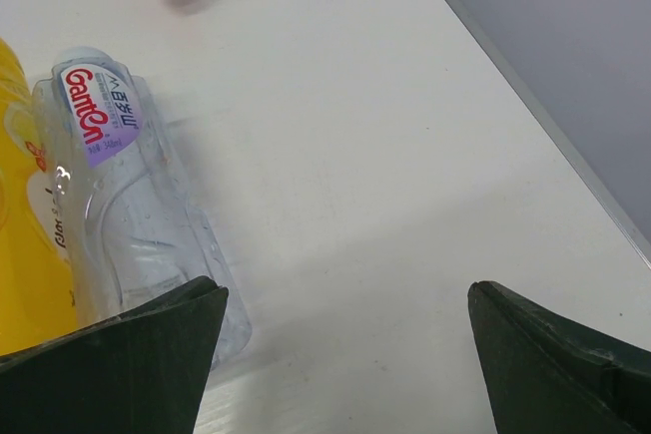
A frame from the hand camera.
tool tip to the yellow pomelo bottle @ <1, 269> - 0.125 meters.
